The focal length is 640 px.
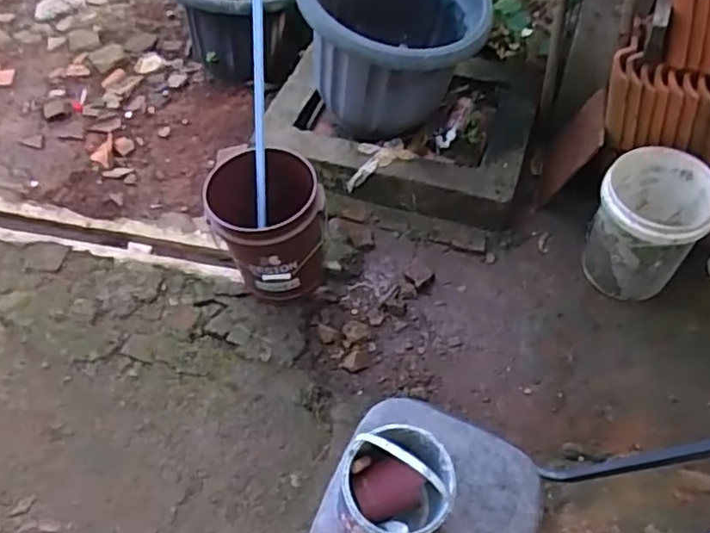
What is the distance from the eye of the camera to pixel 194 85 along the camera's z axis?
266.1cm

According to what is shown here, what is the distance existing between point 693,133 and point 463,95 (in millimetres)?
809

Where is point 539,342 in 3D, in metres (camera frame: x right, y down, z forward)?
(0.547, 0.225, 1.850)

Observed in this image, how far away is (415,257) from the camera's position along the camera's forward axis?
6.728 feet

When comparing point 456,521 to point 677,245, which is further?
point 677,245

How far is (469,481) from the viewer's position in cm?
120.9

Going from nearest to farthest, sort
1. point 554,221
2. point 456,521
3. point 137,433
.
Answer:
point 456,521 → point 137,433 → point 554,221

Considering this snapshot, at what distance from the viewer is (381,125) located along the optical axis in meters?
2.14

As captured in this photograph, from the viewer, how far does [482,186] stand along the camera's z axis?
1.98m

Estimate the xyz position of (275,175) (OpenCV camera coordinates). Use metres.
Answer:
(-0.204, -0.236, 1.702)

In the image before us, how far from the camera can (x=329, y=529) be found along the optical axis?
44.55 inches

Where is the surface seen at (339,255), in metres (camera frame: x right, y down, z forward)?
(-0.047, -0.034, 2.049)

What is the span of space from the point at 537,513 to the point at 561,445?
0.52 meters

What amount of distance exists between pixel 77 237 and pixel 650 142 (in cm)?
179.1

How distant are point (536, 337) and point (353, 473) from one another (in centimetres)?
98.0

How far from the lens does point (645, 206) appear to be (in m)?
1.88

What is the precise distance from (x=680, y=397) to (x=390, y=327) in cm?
84.7

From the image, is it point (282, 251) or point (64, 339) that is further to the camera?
point (64, 339)

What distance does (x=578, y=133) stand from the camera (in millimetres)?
1960

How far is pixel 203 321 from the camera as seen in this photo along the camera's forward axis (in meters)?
1.93

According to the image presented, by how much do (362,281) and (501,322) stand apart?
1.476ft

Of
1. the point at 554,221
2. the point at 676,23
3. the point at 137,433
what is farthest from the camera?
the point at 554,221
